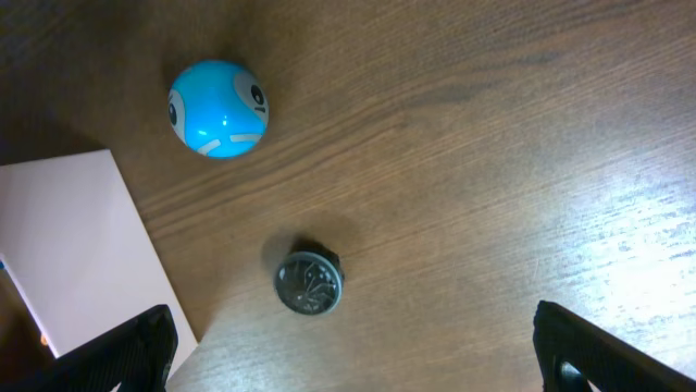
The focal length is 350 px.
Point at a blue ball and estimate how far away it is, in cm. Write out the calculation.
Location: (219, 102)
Endpoints: (169, 109), (268, 109)
Size in pixels = 268 - 169 = 99 px
Actual size ≈ 5.8 cm
Distance = focal length · actual size / size in pixels = 350 · 5.8 / 99 = 20.5 cm
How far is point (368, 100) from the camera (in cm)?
24.1
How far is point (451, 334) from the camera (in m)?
0.275
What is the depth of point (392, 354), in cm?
28.9
